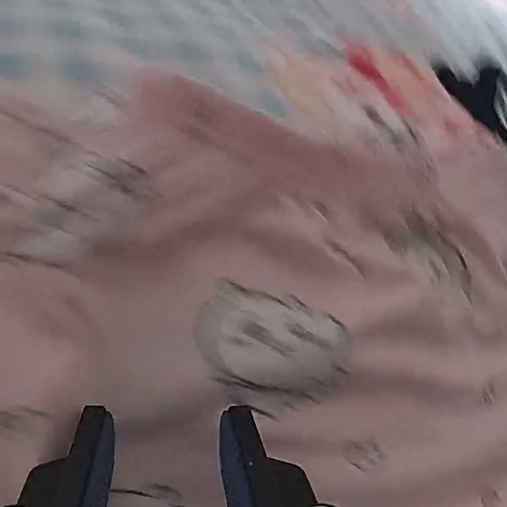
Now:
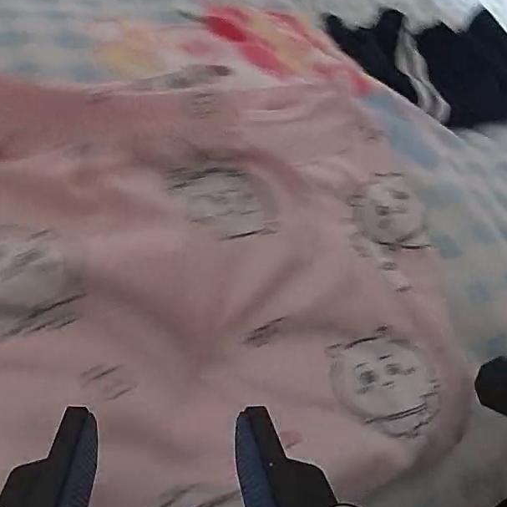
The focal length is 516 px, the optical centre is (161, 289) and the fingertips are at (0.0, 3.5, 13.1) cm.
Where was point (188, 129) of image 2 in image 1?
[413, 193]
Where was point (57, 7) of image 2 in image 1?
[215, 20]
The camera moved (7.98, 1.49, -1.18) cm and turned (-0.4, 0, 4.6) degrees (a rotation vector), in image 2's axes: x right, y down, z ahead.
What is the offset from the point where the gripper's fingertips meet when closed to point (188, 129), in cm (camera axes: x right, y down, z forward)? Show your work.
Match in image 1: (413, 193)
Lens distortion: too large to triangulate
Depth ≈ 18.6 cm
Right of the camera ≈ 1.0 cm
Down from the camera ≈ -6.0 cm
From the fingertips = (right, down, depth) − fingertips = (1.0, -6.0, 18.6) − (0.0, 3.5, 13.1) = (1.0, -9.5, 5.5) cm
Between the fingers? no
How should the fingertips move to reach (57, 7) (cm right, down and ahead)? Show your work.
Match in image 1: (215, 20)
Lens distortion: too large to triangulate
Depth ≈ 26.6 cm
Right of the camera ≈ -6.1 cm
Down from the camera ≈ -16.6 cm
From the fingertips = (right, down, depth) − fingertips = (-6.1, -16.6, 26.6) − (0.0, 3.5, 13.1) = (-6.1, -20.1, 13.5) cm
Between the fingers? no
